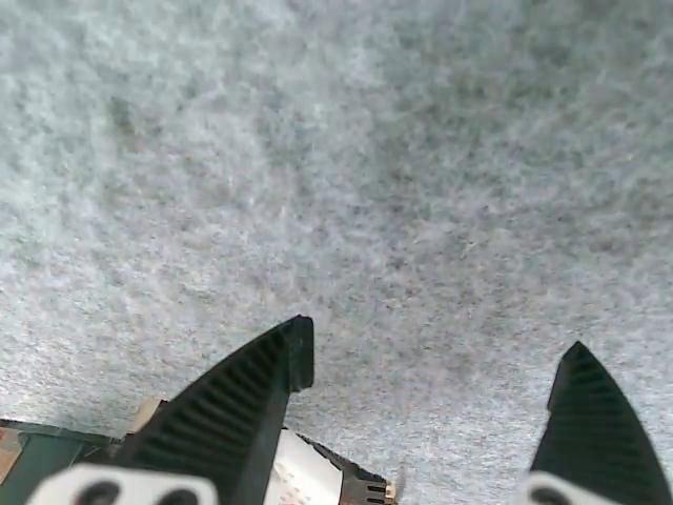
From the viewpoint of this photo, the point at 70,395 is 24 centimeters away.
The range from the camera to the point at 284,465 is 22 centimeters.
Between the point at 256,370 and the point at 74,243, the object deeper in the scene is the point at 74,243.
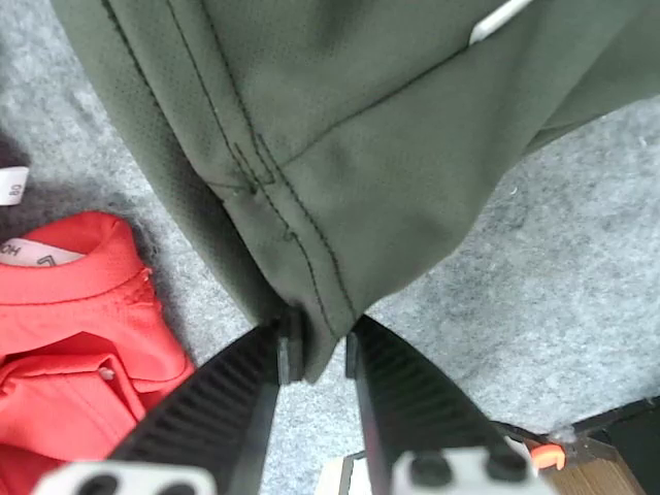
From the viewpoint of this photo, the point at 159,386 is 19 centimeters away.
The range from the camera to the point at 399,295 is 19 centimeters.
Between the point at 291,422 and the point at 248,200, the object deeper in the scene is the point at 291,422.
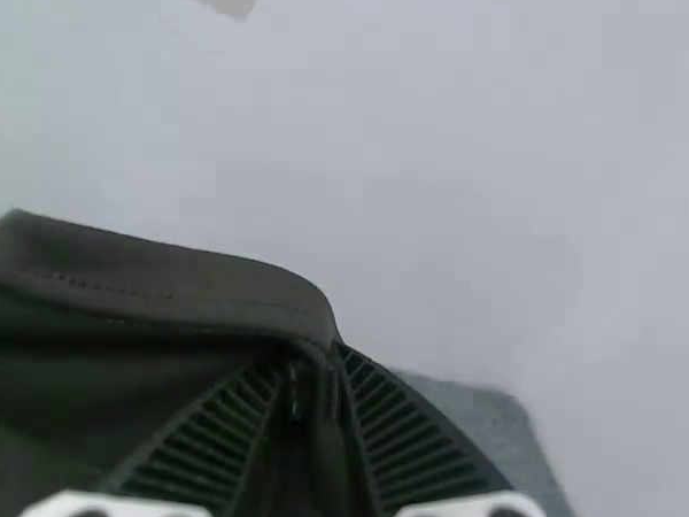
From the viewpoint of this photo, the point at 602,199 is 54 centimeters away.
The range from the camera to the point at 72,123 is 45 centimeters.
